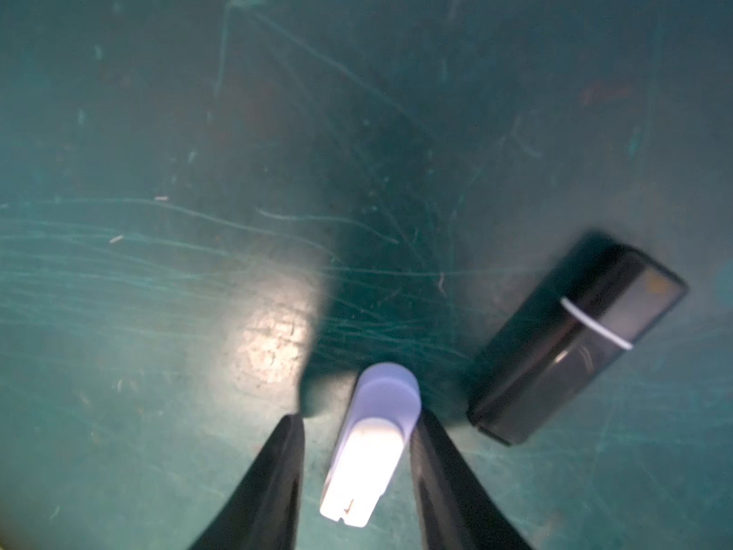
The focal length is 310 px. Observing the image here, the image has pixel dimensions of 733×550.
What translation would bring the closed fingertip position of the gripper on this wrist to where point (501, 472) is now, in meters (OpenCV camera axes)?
(0.049, 0.014, 0.011)

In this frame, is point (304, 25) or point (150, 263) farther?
point (150, 263)

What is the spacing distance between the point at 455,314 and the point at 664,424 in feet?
0.230

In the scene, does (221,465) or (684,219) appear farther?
(221,465)

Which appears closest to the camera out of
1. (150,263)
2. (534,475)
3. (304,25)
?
(304,25)

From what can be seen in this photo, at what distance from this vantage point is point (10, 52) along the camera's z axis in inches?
2.63

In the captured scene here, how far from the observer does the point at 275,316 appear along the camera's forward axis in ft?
0.295

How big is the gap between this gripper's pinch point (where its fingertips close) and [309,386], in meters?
0.019

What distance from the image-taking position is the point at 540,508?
0.370 ft

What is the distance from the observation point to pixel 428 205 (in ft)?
0.251

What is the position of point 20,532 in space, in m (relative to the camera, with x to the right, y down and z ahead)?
(-0.162, 0.112, 0.140)

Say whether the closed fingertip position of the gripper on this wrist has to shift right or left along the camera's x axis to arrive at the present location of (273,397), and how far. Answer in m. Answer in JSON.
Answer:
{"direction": "left", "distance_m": 0.026}

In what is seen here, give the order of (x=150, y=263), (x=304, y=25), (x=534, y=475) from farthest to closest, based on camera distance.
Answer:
(x=534, y=475)
(x=150, y=263)
(x=304, y=25)

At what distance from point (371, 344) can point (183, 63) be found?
0.082m

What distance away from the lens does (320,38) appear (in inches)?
2.53

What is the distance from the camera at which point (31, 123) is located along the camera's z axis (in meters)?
0.073

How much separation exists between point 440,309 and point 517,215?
0.096 ft

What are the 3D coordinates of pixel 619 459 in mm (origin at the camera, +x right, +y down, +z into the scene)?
(78, 53, 103)

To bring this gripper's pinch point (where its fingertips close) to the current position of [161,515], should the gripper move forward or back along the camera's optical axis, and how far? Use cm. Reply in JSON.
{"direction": "forward", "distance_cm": 3.1}

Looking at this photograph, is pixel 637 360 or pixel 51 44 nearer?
pixel 51 44

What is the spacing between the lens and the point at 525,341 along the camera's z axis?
89 mm

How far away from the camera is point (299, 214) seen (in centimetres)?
7.9

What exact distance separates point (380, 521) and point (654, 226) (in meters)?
0.123

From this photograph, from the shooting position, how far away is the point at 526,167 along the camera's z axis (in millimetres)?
72

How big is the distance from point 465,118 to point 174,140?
0.230ft

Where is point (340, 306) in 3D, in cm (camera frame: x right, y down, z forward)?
(-0.8, 0.8, 8.8)

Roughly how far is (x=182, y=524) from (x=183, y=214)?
0.127 meters
